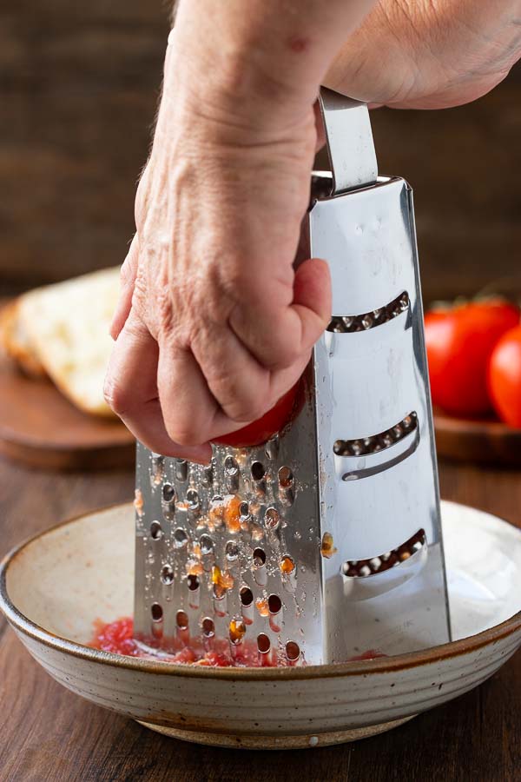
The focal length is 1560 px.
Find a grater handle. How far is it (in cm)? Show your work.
Position in the image: (348, 142)
Edge pixels: (338, 92), (358, 188)
Size in pixels = sqrt((358 - 338)**2 + (188 - 92)**2) = 98 px
True size ~ 3.9 cm
Depth = focal length * true size / size in pixels = 1560 * 3.9 / 98 = 62.1 cm
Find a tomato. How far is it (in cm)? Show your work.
Position in the image: (263, 423)
Edge pixels: (218, 444), (300, 385)
Size in pixels = sqrt((300 - 218)**2 + (444 - 385)**2) = 101 px
True size ~ 4.0 cm
Depth = focal length * true size / size in pixels = 1560 * 4.0 / 101 = 61.8 cm
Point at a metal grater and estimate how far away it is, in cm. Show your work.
Position in the image: (326, 472)
Edge pixels: (260, 663), (365, 107)
Size in pixels = sqrt((365 - 260)**2 + (663 - 107)**2) = 566 px
True size ~ 23.2 cm
Depth = focal length * true size / size in pixels = 1560 * 23.2 / 566 = 63.9 cm
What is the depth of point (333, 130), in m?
0.610
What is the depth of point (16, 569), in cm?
68.4
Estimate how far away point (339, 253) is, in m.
0.613
